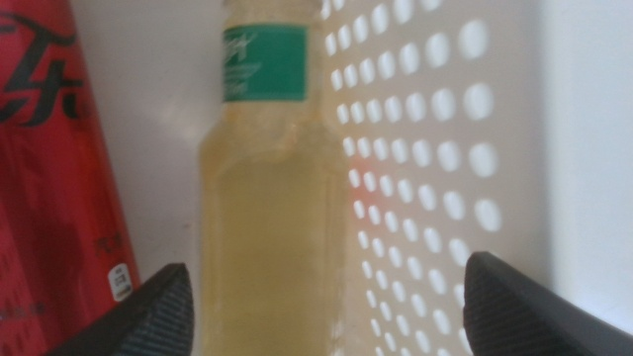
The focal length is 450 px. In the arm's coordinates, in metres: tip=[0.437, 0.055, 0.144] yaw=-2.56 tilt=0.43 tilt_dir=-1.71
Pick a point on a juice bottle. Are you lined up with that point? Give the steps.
Juice bottle: pixel (268, 199)
Where the gripper would land: (301, 266)
Gap right in the picture ≈ -0.011 m
Gap up in the picture ≈ 0.024 m
Picture right, in the arm's axes = (cos(yaw), sin(yaw)) = (cos(-2.56), sin(-2.56)) = (-0.836, -0.549)
Picture up, in the arm's axes = (-sin(yaw), cos(yaw)) = (0.549, -0.836)
Move = gap right × picture right + gap up × picture up = -0.011 × (-0.836, -0.549) + 0.024 × (0.549, -0.836) = (0.022, -0.014) m
New position = tip + move = (0.437, 0.055) + (0.022, -0.014) = (0.459, 0.041) m
Distance to move = √(0.022² + (-0.014)²) = 0.026 m
Lined up (within 0.02 m)? 0.026 ≥ 0.02, so no
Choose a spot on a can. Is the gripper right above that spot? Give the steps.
Can: pixel (49, 178)
Where the gripper would land: (301, 266)
Gap right in the picture ≈ -0.078 m
Gap up in the picture ≈ 0.032 m
Picture right, in the arm's axes = (cos(yaw), sin(yaw)) = (cos(-2.56), sin(-2.56)) = (-0.836, -0.549)
Picture up, in the arm's axes = (-sin(yaw), cos(yaw)) = (0.549, -0.836)
Move = gap right × picture right + gap up × picture up = -0.078 × (-0.836, -0.549) + 0.032 × (0.549, -0.836) = (0.083, 0.016) m
New position = tip + move = (0.437, 0.055) + (0.083, 0.016) = (0.520, 0.071) m
Distance to move = √(0.083² + 0.016²) = 0.085 m
Lined up (within 0.02 m)? 0.085 ≥ 0.02, so no
